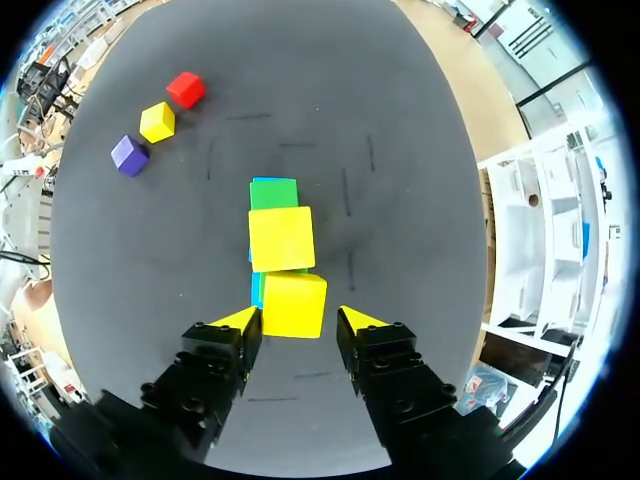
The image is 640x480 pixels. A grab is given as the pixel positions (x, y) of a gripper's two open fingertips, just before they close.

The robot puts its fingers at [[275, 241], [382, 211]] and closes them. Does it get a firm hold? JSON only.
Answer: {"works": false, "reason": "finger_hits_object"}

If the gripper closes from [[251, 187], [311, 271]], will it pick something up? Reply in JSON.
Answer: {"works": false, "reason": "finger_hits_object"}

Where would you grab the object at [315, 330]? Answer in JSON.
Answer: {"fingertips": [[245, 277], [332, 263]]}

